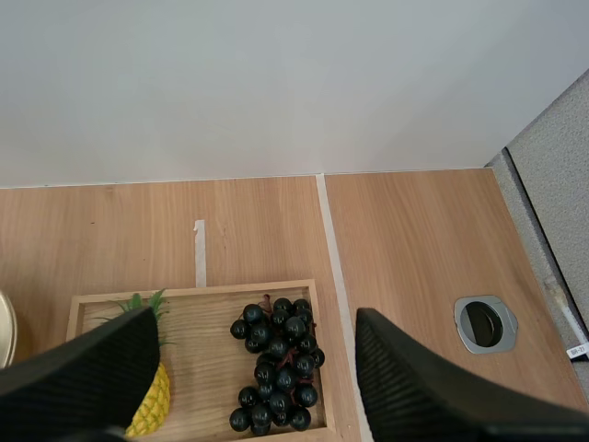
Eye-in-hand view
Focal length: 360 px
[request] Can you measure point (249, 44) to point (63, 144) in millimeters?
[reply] 235 millimeters
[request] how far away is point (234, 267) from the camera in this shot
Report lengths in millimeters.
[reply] 432 millimeters
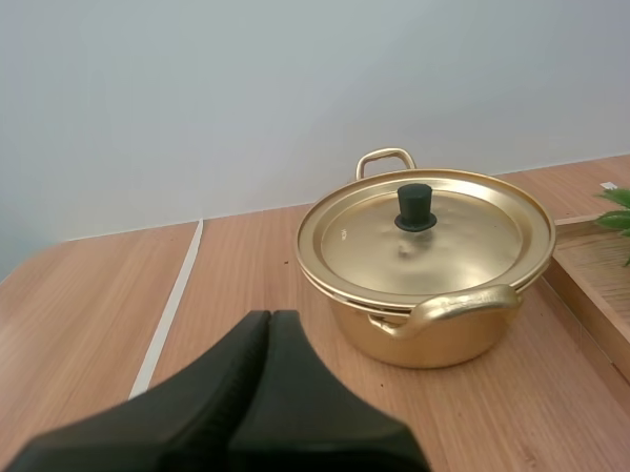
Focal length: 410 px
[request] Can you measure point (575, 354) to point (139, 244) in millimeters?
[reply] 446 millimeters
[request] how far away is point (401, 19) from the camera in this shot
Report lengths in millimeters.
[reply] 399 millimeters
